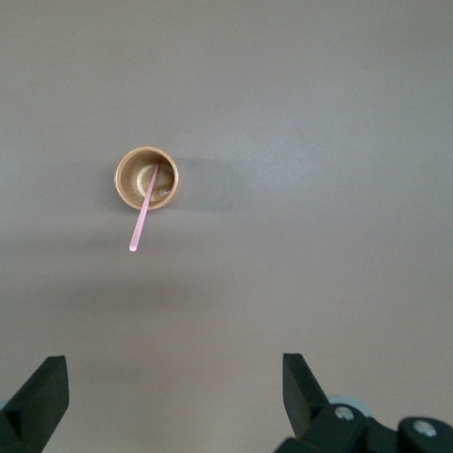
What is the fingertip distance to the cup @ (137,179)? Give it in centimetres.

43.6 centimetres

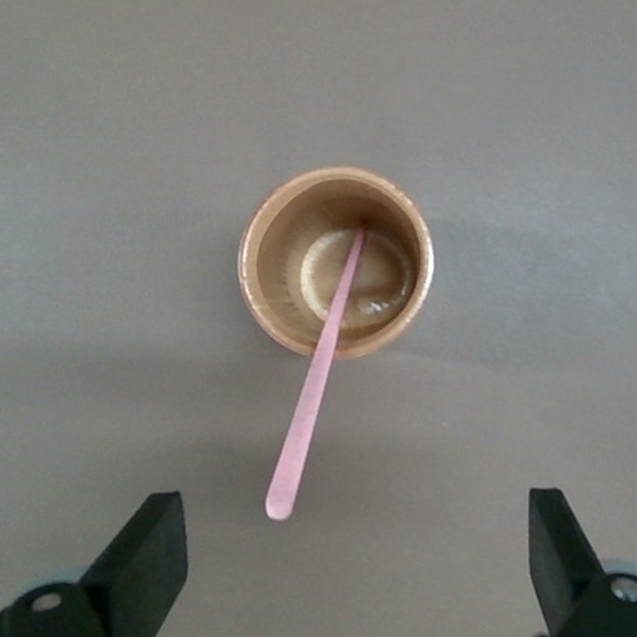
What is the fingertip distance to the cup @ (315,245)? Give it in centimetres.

23.5 centimetres

